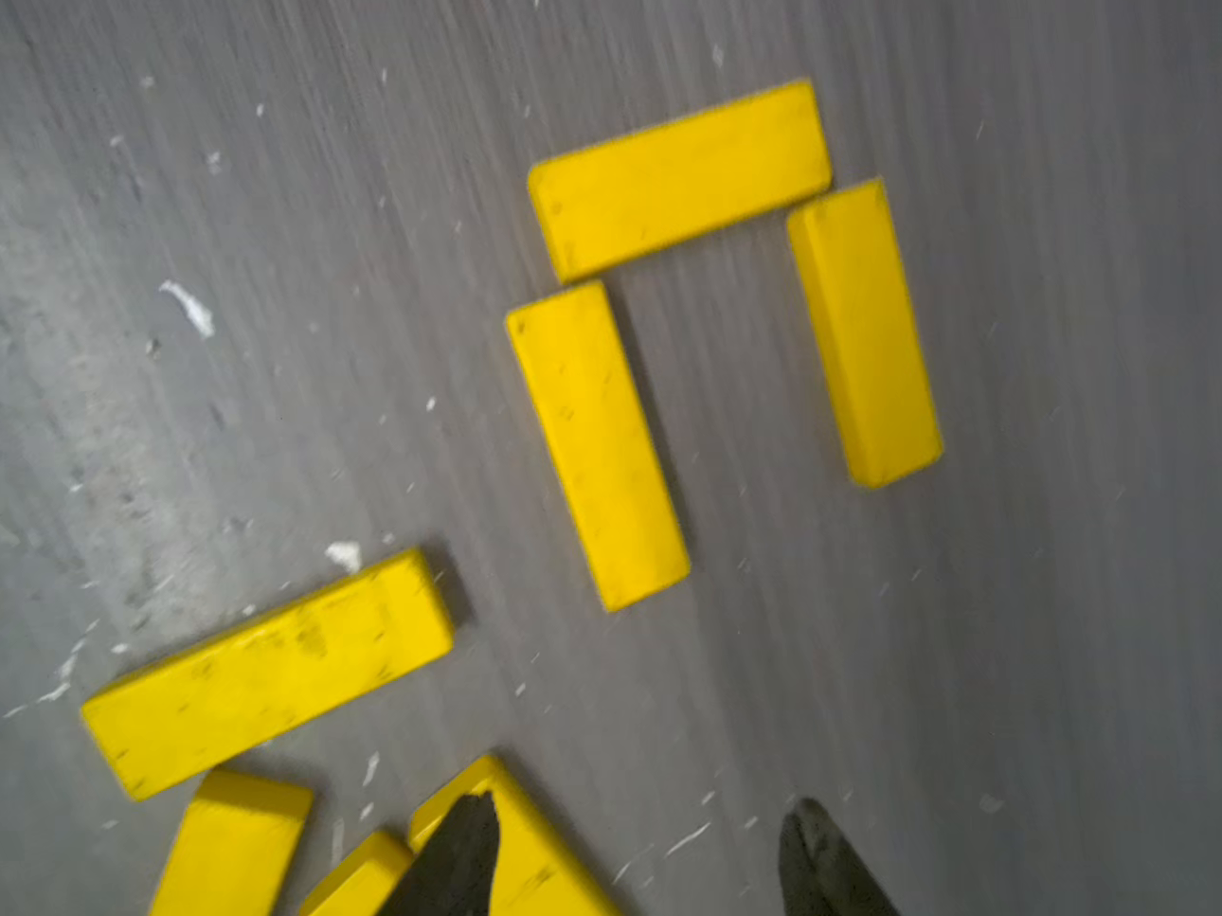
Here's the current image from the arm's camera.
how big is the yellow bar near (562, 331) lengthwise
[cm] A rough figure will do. 9 cm
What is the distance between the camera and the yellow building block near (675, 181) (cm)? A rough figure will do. 18 cm
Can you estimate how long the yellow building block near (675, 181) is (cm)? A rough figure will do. 9 cm
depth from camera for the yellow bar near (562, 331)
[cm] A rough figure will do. 18 cm
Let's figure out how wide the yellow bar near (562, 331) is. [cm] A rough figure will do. 3 cm
